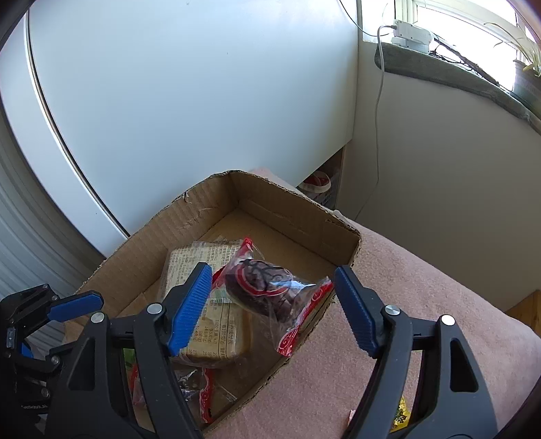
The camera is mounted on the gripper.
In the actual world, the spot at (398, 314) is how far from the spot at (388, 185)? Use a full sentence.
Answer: Taking depth into account, the spot at (398, 314) and the spot at (388, 185) are 60.0 centimeters apart.
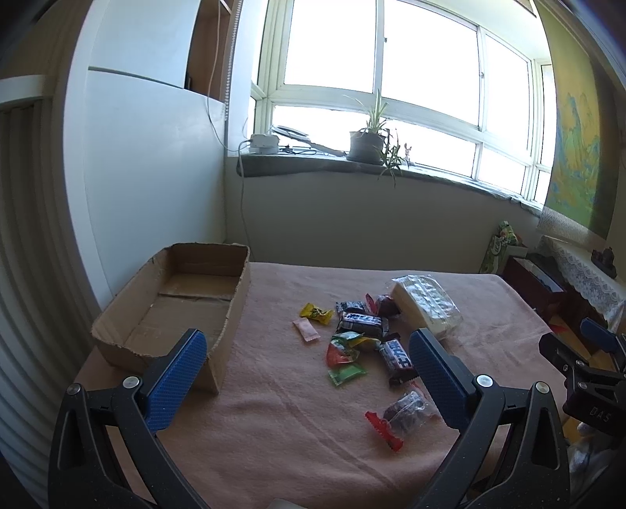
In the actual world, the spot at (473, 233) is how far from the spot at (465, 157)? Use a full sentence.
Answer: Taking depth into account, the spot at (473, 233) and the spot at (465, 157) are 97.5 centimeters apart.
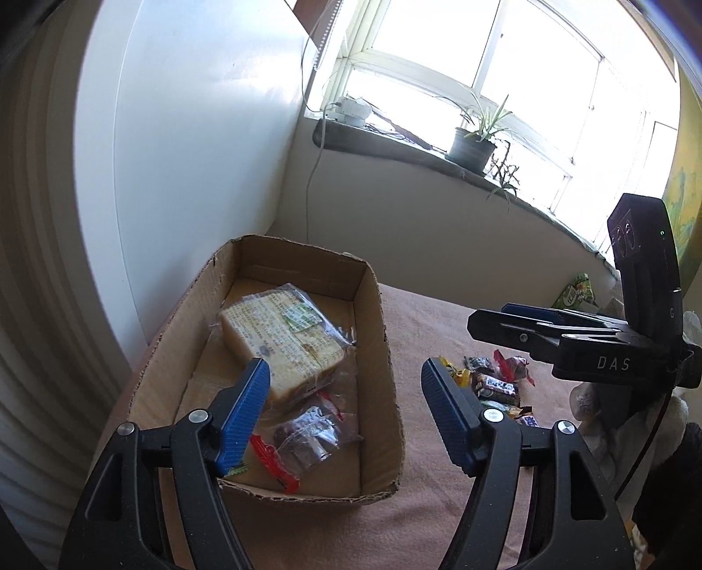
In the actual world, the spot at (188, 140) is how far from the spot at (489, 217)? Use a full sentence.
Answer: Taking depth into account, the spot at (188, 140) and the spot at (489, 217) are 80.9 centimeters apart.
